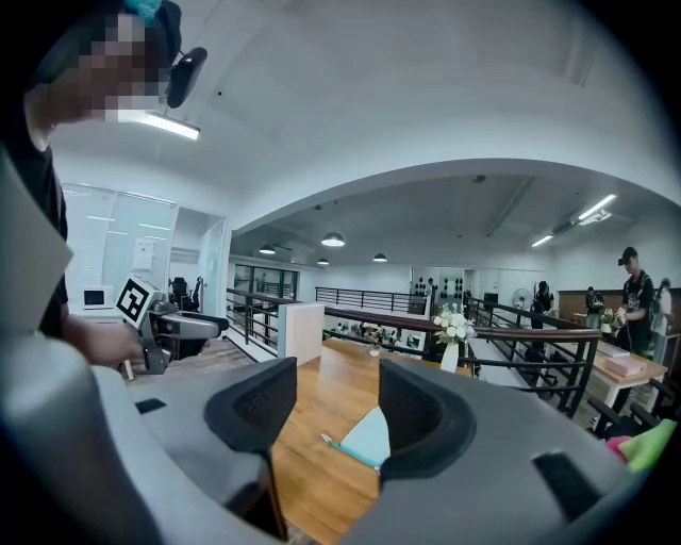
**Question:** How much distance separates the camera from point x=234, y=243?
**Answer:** 4.50 meters

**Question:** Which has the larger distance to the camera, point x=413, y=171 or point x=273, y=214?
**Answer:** point x=273, y=214

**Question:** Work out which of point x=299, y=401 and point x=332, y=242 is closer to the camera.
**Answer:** point x=299, y=401

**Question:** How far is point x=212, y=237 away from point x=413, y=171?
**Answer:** 3.94 meters

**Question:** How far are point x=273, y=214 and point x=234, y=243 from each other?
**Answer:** 3.40 meters

